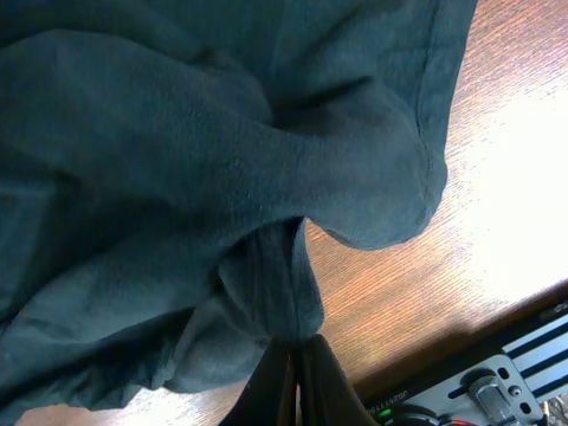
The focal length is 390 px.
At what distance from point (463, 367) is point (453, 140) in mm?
167

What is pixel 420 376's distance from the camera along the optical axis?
0.987 ft

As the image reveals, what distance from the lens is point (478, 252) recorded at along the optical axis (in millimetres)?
280

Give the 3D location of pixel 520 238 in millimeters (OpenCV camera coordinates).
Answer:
(174, 19, 274)

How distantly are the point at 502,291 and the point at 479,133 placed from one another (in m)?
0.12

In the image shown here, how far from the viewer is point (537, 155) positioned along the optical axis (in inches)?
10.21

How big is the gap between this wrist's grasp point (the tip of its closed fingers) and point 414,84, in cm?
19.5

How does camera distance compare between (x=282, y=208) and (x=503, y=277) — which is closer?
(x=282, y=208)

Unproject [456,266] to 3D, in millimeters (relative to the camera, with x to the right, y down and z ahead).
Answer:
(130, 41, 284)

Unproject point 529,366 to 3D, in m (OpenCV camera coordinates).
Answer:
(0.182, 0.114, 0.276)

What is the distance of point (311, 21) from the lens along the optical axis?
0.22m

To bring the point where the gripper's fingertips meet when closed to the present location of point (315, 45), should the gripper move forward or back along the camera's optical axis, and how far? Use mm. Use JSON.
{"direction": "forward", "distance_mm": 130}

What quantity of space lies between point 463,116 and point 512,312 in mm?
156

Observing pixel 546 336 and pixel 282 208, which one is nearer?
pixel 282 208

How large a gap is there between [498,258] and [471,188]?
0.191 feet

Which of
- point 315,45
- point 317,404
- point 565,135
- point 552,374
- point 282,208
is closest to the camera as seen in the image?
point 317,404

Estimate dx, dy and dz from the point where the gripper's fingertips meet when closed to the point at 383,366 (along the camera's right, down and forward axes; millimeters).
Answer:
(79, 91, 216)

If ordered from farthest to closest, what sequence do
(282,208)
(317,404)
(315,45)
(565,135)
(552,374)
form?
(552,374)
(565,135)
(315,45)
(282,208)
(317,404)

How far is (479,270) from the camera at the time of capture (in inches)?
11.15

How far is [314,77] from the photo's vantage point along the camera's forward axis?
0.745ft

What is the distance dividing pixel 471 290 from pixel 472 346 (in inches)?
1.85

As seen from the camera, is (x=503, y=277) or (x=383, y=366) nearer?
(x=503, y=277)

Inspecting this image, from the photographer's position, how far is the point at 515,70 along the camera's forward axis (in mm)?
248

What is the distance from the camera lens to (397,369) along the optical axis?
31.0 centimetres

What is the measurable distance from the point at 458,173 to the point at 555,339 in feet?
0.46

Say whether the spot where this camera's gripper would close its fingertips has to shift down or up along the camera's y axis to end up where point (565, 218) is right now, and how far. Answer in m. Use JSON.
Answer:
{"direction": "up", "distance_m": 0.031}

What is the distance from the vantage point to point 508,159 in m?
0.26
